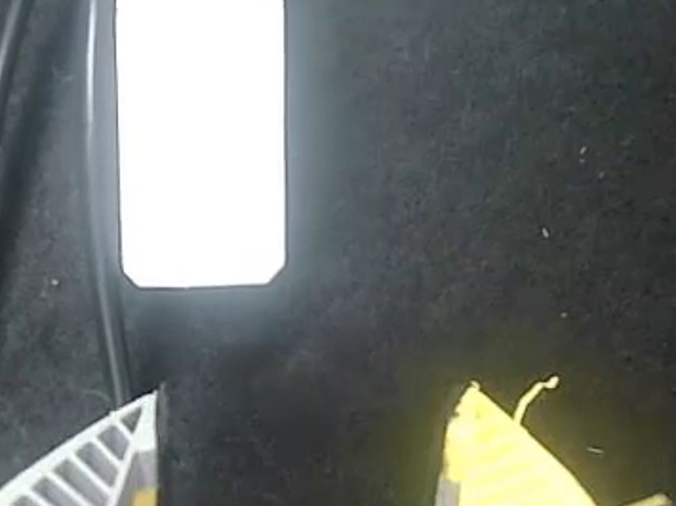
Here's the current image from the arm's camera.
(1) For this photo, is the white outlet block located at <202, 82> or the surface at <459, 200> closer to the camera?
Solution: white outlet block located at <202, 82>
(2) What's the z-distance of the surface at <240, 219> from the camera? Answer in millimeters. Number only.
Solution: 110
(3) Tell me how far into the scene the surface at <134, 480> sits, measured from the camera. Answer in millimeters. Number only.
Solution: 110
(4) Tell me how far into the scene the surface at <541, 212> sits, measured from the camera. Answer in millimeters. Number only.
Solution: 144
(5) Depth difference? the surface at <501, 58> vs. the surface at <109, 440>. Answer in millimeters. Number only.
Solution: 27
(6) distance camera the surface at <170, 215>
Answer in millimeters. Number only.
Solution: 109
